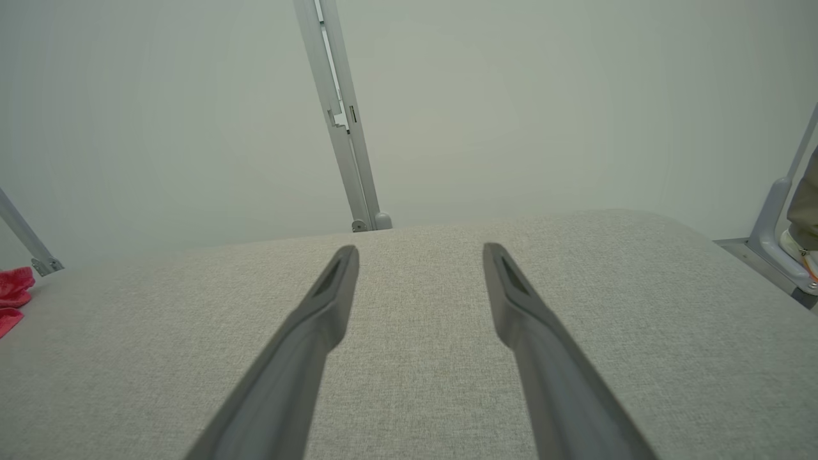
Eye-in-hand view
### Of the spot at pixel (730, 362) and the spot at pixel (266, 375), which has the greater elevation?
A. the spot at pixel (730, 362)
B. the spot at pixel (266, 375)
B

